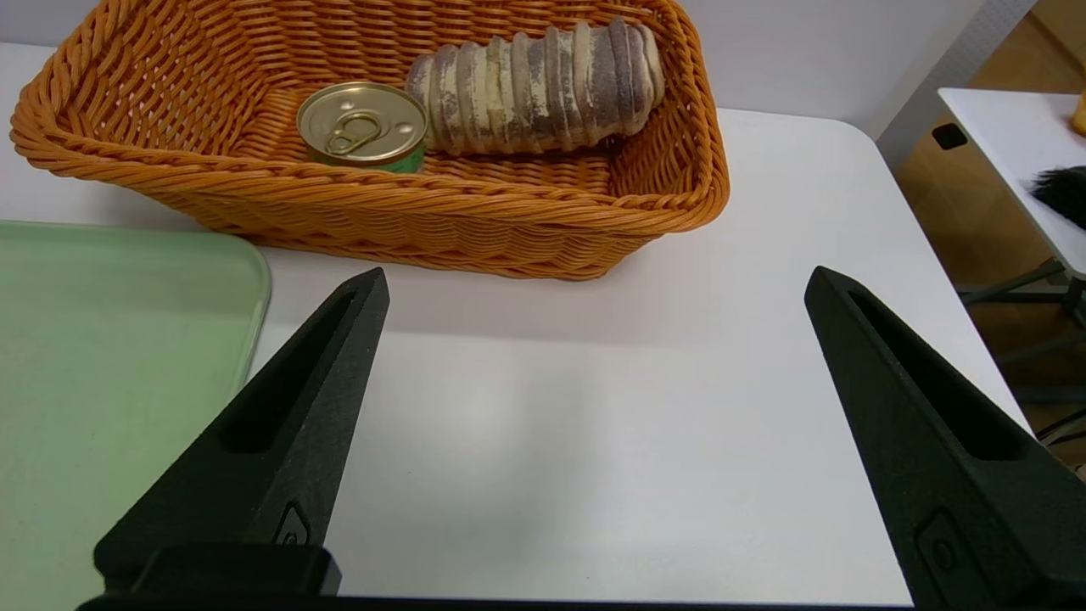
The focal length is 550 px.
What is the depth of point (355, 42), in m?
0.352
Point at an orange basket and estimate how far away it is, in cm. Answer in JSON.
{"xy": [679, 195], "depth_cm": 23.5}
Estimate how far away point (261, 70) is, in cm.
35.2
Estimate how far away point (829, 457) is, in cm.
28.0
